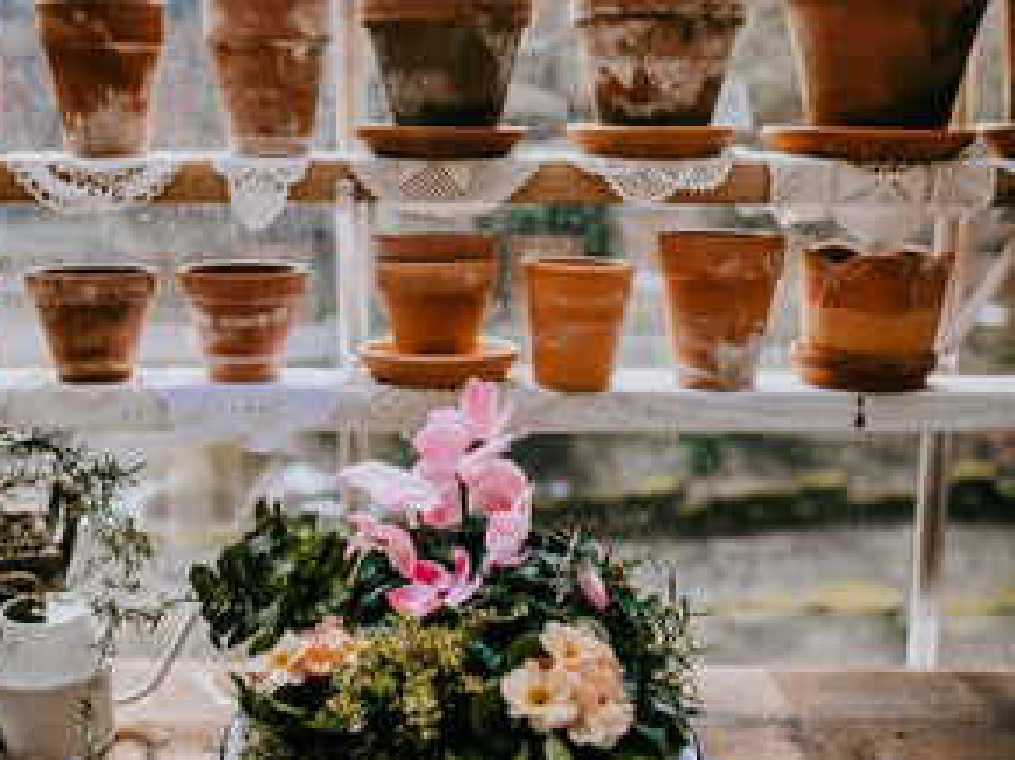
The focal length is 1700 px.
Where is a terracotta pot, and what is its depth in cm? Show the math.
Position in the image: (656, 50)
Edges: (589, 71), (743, 19)
Span in pixels = √((743 − 589)² + (71 − 19)²) = 163 px
Actual span ≈ 13.0 cm
Distance = focal length × actual span / span in pixels = 1700 × 13.0 / 163 = 135.6 cm
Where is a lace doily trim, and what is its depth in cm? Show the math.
Position in the image: (876, 194)
Edges: (771, 194), (992, 194)
Span in pixels = 992 − 771 = 221 px
Actual span ≈ 17.6 cm
Distance = focal length × actual span / span in pixels = 1700 × 17.6 / 221 = 135.4 cm
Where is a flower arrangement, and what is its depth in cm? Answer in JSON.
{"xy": [456, 667], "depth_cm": 106.2}
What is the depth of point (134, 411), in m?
1.40
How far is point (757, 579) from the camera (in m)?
1.65
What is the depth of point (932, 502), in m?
1.62
